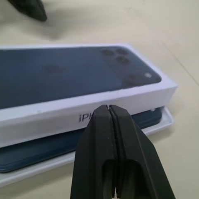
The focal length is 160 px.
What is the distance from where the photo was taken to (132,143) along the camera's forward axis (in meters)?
0.064

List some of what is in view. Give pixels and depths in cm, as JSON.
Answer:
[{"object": "white box", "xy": [53, 164], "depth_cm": 11.9}, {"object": "phone", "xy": [46, 147], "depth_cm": 11.5}]

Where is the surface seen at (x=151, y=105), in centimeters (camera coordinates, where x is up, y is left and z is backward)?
(-0.6, -4.9, -15.6)

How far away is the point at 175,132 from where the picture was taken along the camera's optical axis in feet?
0.604

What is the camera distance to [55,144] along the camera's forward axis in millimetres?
116

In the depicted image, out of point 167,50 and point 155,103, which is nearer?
point 155,103

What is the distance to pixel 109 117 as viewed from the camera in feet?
0.253

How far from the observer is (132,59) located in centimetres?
18.3

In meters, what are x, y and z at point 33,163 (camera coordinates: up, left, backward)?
(-0.045, 0.046, -0.112)

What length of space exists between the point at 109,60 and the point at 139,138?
0.117 m

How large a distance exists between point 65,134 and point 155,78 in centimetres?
10.0

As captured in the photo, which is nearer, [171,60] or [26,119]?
[26,119]

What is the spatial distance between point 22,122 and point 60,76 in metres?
0.048

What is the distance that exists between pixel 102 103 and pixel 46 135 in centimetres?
4.5

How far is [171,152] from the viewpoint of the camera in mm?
168

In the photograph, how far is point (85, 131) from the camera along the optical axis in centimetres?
7.4

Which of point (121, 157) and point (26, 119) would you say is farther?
point (26, 119)

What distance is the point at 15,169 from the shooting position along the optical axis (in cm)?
10.7
